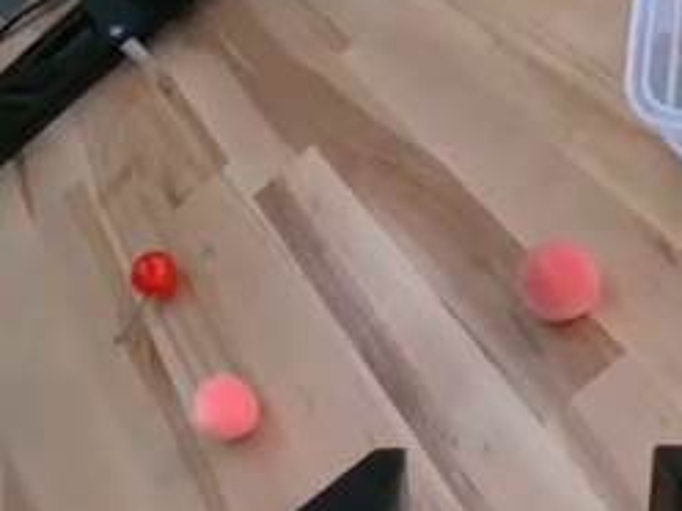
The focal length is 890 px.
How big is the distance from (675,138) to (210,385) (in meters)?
0.23

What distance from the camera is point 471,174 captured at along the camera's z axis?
0.43 m

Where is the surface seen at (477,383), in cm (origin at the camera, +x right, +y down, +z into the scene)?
(5.7, 5.3, 36.9)

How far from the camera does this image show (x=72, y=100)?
0.69 meters

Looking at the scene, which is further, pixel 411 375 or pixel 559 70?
pixel 559 70

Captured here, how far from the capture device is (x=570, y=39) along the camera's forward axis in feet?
1.47

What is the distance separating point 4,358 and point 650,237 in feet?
1.28

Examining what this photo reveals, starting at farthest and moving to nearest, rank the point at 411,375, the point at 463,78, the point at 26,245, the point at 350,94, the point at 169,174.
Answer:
1. the point at 26,245
2. the point at 169,174
3. the point at 350,94
4. the point at 463,78
5. the point at 411,375

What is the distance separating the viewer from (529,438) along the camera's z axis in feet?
1.12

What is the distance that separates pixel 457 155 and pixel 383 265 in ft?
0.22

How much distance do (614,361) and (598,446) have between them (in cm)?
3.6

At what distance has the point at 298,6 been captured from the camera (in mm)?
599

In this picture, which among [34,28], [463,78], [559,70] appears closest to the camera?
[559,70]

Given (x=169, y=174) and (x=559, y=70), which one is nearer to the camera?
(x=559, y=70)

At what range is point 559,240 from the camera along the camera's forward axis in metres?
0.39

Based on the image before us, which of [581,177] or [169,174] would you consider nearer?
[581,177]

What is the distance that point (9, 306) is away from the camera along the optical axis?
1.932ft

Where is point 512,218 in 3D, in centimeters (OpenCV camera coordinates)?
(7.9, -1.7, 40.7)

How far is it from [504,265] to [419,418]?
7.8 cm

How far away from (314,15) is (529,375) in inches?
12.37

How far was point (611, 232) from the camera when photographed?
0.37 m

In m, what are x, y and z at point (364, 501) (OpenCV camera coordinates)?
(0.002, 0.024, 0.087)

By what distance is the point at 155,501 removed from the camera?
1.416ft
